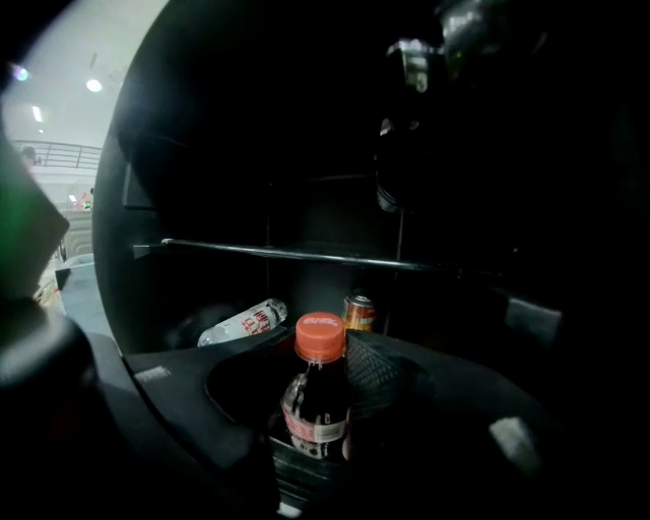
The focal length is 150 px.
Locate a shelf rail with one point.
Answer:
(284, 252)

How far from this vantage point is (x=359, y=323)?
0.791 ft

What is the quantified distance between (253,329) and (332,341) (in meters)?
0.227

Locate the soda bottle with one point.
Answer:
(317,406)

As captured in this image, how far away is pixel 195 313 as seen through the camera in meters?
0.198

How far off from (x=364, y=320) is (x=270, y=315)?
18.9 cm

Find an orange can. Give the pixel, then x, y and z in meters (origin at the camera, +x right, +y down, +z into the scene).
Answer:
(359, 311), at (0.068, 0.092, 0.241)

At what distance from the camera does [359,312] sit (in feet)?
0.790

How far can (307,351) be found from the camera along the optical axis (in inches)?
3.51

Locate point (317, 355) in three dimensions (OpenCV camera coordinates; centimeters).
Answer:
(0.0, 6.3, 8.7)

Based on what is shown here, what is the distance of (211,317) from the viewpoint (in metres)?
0.226

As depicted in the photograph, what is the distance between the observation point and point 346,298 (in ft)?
0.840

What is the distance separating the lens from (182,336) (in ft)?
0.574

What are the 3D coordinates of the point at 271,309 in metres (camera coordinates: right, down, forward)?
(-0.099, 0.117, 0.319)

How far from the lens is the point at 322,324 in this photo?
0.325ft
